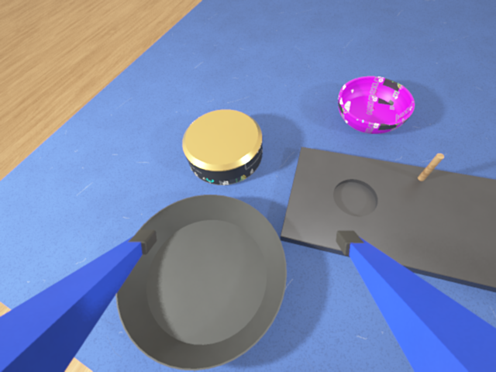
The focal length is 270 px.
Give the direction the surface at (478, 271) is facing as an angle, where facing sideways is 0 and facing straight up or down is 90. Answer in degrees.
90 deg.
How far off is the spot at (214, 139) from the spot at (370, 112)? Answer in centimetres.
19.2 centimeters.
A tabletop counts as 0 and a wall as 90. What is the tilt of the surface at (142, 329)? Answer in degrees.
56 deg.
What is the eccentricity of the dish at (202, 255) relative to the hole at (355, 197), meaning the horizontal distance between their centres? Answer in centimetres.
15.8 centimeters.
